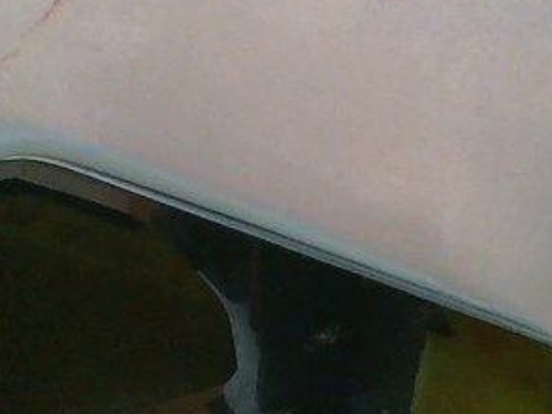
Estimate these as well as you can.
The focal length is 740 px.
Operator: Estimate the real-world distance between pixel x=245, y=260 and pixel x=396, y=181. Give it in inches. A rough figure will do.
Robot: around 2 in
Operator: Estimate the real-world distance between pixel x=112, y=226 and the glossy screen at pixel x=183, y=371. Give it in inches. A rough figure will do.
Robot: around 1 in
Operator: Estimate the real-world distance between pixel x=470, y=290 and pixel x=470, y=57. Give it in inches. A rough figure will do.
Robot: around 2 in
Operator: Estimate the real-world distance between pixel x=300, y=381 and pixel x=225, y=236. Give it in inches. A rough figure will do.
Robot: around 1 in
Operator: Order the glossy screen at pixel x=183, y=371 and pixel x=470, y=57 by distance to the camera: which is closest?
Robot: the glossy screen at pixel x=183, y=371
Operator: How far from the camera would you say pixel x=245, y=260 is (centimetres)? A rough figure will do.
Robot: around 10 cm
